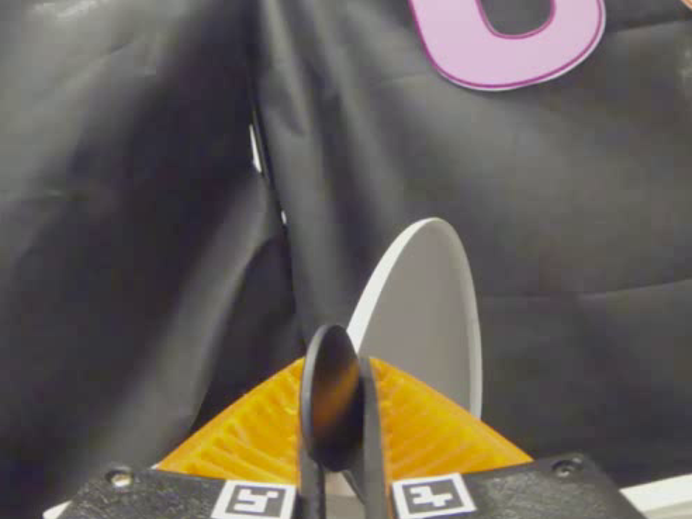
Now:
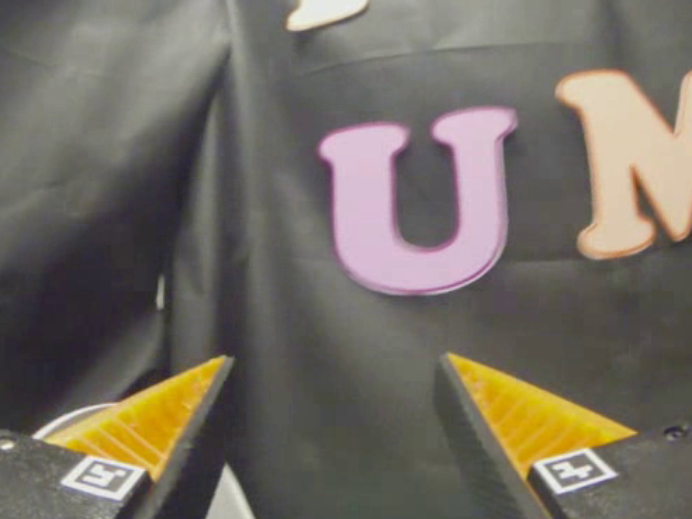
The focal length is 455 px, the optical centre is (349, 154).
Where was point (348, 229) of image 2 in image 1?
[436, 34]
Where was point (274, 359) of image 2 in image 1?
[394, 197]
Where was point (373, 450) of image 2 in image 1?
[535, 271]
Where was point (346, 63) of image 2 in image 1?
out of view
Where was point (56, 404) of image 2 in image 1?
[168, 298]
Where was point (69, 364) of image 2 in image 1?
[174, 245]
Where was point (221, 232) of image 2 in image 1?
[307, 67]
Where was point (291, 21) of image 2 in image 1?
out of view
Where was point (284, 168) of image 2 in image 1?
out of view
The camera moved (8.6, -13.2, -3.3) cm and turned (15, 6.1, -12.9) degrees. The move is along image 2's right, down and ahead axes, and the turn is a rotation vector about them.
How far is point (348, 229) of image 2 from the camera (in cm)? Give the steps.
Match in image 1: (436, 34)
Lens distortion: too large to triangulate
Estimated depth ≈ 64.4 cm
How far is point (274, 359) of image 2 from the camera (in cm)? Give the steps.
Match in image 1: (394, 197)
Lens distortion: too large to triangulate
Estimated depth ≈ 58.1 cm
